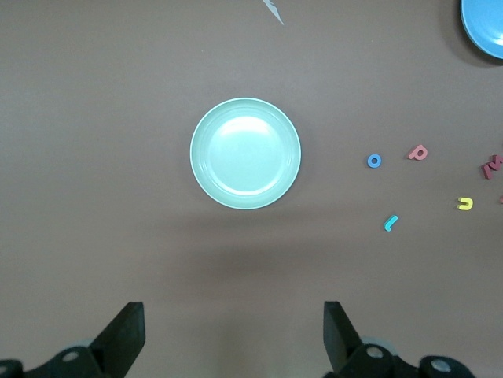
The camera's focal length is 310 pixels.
Input: Report the distance the green plate located at (245, 146) lies ahead of the fingertips along the gripper's heading. In centimetres, please. No need to be exact.
Output: 41
